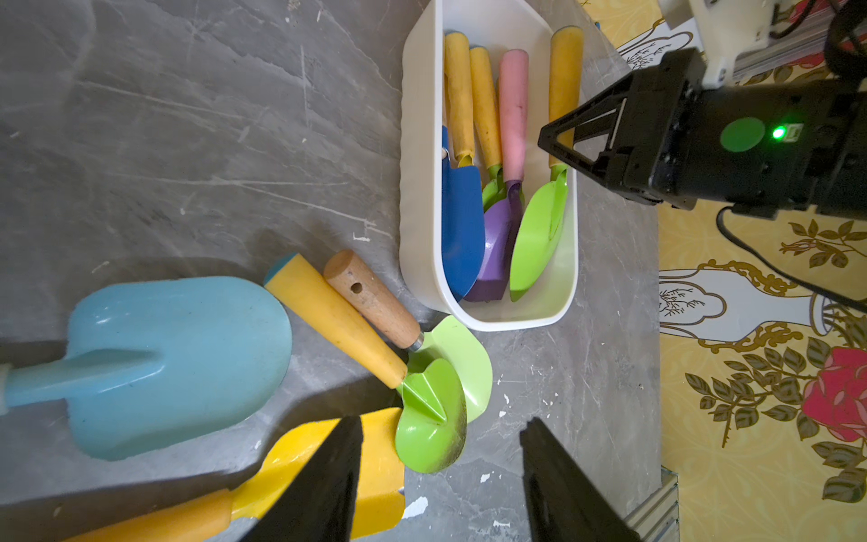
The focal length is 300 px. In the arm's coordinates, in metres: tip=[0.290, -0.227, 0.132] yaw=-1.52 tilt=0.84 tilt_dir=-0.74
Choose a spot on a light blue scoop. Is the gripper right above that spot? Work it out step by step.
Light blue scoop: pixel (178, 357)
Going straight down, the gripper lands at: (313, 360)
Gap right in the picture ≈ -0.068 m
Gap up in the picture ≈ 0.011 m
Picture right, in the arm's axes = (cos(yaw), sin(yaw)) = (cos(-1.52), sin(-1.52)) = (0.051, -0.999)
Picture up, in the arm's axes = (-sin(yaw), cos(yaw)) = (0.999, 0.051)
Move = gap right × picture right + gap up × picture up = -0.068 × (0.051, -0.999) + 0.011 × (0.999, 0.051) = (0.008, 0.068) m
Goal = tip + move = (0.290, -0.227) + (0.008, 0.068) = (0.298, -0.159) m
Distance to move = √(0.008² + 0.068²) = 0.068 m
Lined up (within 0.02 m)? 0.068 ≥ 0.02, so no
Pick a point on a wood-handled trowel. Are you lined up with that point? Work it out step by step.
Wood-handled trowel: pixel (375, 300)
Going straight down, the gripper lands at: (313, 360)
Gap right in the picture ≈ 0.026 m
Gap up in the picture ≈ 0.037 m
Picture right, in the arm's axes = (cos(yaw), sin(yaw)) = (cos(-1.52), sin(-1.52)) = (0.051, -0.999)
Picture up, in the arm's axes = (-sin(yaw), cos(yaw)) = (0.999, 0.051)
Move = gap right × picture right + gap up × picture up = 0.026 × (0.051, -0.999) + 0.037 × (0.999, 0.051) = (0.038, -0.024) m
Goal = tip + move = (0.290, -0.227) + (0.038, -0.024) = (0.328, -0.251) m
Distance to move = √(0.038² + (-0.024)²) = 0.045 m
Lined up (within 0.02 m)? 0.045 ≥ 0.02, so no
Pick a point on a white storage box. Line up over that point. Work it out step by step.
White storage box: pixel (417, 188)
Going straight down, the gripper lands at: (313, 360)
Gap right in the picture ≈ 0.052 m
Gap up in the picture ≈ 0.106 m
Picture right, in the arm's axes = (cos(yaw), sin(yaw)) = (cos(-1.52), sin(-1.52)) = (0.051, -0.999)
Picture up, in the arm's axes = (-sin(yaw), cos(yaw)) = (0.999, 0.051)
Move = gap right × picture right + gap up × picture up = 0.052 × (0.051, -0.999) + 0.106 × (0.999, 0.051) = (0.109, -0.047) m
Goal = tip + move = (0.290, -0.227) + (0.109, -0.047) = (0.399, -0.274) m
Distance to move = √(0.109² + (-0.047)²) = 0.119 m
Already lined up (within 0.02 m)? 0.119 ≥ 0.02, so no
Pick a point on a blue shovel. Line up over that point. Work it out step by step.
Blue shovel: pixel (461, 225)
Going straight down, the gripper lands at: (313, 360)
Gap right in the picture ≈ 0.085 m
Gap up in the picture ≈ 0.086 m
Picture right, in the arm's axes = (cos(yaw), sin(yaw)) = (cos(-1.52), sin(-1.52)) = (0.051, -0.999)
Picture up, in the arm's axes = (-sin(yaw), cos(yaw)) = (0.999, 0.051)
Move = gap right × picture right + gap up × picture up = 0.085 × (0.051, -0.999) + 0.086 × (0.999, 0.051) = (0.090, -0.081) m
Goal = tip + move = (0.290, -0.227) + (0.090, -0.081) = (0.380, -0.308) m
Distance to move = √(0.090² + (-0.081)²) = 0.121 m
Already lined up (within 0.02 m)? 0.121 ≥ 0.02, so no
